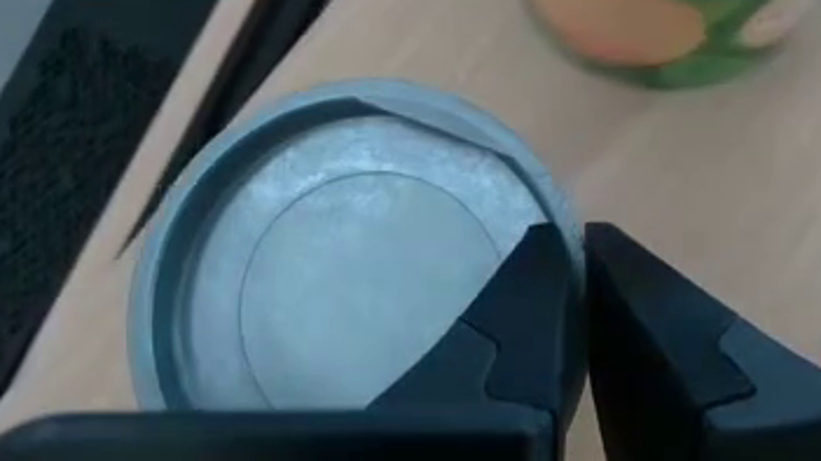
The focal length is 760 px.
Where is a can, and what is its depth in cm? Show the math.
Pixel: (347, 214)
Edge pixels: (131, 360), (523, 140)
Apparent size = sqrt((523 - 131)**2 + (360 - 140)**2) = 450 px
Actual size ~ 6.2 cm
Distance = focal length * actual size / apparent size = 760 * 6.2 / 450 = 10.5 cm
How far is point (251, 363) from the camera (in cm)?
10.5
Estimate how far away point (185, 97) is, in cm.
30.2
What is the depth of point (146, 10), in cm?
61.7
